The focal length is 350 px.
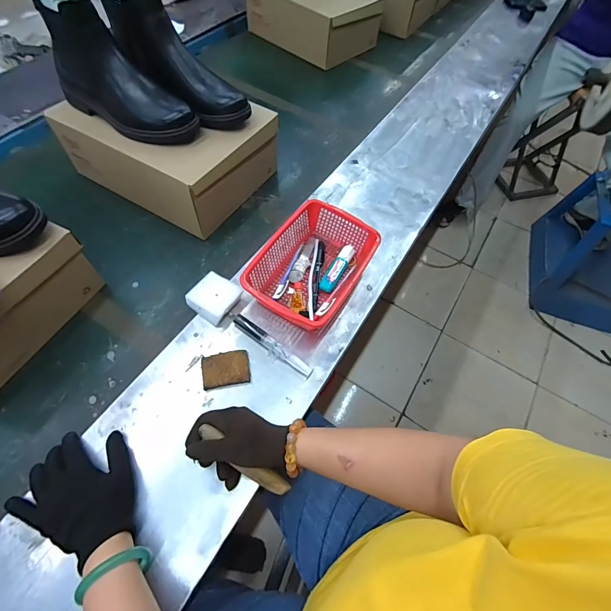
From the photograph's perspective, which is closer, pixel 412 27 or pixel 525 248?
pixel 412 27

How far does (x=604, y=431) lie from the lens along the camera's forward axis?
4.117 ft

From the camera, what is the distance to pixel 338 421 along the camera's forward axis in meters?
1.24

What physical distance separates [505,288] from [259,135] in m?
1.38

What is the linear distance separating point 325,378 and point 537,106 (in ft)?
4.97

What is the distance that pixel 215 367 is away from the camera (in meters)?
0.52

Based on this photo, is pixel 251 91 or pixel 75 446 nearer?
pixel 75 446

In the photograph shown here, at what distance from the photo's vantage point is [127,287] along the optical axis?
0.61 meters

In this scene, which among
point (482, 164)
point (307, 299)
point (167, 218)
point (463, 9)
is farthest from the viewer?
point (482, 164)

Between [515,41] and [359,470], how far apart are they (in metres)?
1.43

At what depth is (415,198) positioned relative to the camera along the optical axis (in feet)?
2.43

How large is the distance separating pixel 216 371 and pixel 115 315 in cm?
21.5

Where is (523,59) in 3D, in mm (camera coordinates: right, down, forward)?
(695, -779, 1063)

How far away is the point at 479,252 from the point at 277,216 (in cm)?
129.6

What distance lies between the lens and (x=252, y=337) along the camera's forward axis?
54.7 cm

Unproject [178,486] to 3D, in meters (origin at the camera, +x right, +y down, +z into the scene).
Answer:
(-0.159, 0.228, 0.452)

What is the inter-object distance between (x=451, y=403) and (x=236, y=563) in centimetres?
87.3

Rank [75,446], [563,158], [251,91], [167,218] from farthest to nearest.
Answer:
1. [563,158]
2. [251,91]
3. [167,218]
4. [75,446]

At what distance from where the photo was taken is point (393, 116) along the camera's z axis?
2.866 ft

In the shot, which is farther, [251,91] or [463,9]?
[463,9]

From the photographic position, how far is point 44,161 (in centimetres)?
75.3

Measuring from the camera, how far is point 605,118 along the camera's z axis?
1.01 metres

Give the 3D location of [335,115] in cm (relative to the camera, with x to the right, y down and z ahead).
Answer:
(8.0, -49.4, 88.9)
